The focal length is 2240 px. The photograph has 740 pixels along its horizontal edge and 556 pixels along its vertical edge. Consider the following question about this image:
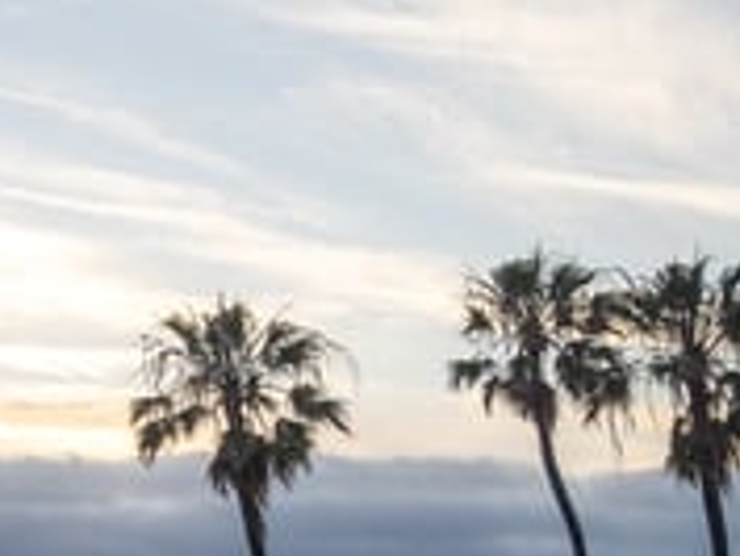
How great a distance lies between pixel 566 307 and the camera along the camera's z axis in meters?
52.3

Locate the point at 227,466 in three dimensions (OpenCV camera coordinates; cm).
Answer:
(-324, 430, 5121)

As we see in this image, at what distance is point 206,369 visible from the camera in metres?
51.9

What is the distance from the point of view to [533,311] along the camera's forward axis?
5234 centimetres

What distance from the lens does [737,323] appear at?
4994 cm

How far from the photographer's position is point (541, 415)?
5200 cm

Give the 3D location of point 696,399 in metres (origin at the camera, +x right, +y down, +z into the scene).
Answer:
(6.88, 2.64, 49.78)

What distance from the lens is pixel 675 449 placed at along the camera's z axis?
163 ft

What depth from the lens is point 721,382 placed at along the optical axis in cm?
4995

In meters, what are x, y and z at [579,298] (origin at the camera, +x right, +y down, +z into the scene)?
(4.64, 0.50, 52.27)

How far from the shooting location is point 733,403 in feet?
163

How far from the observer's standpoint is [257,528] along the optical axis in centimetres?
5138
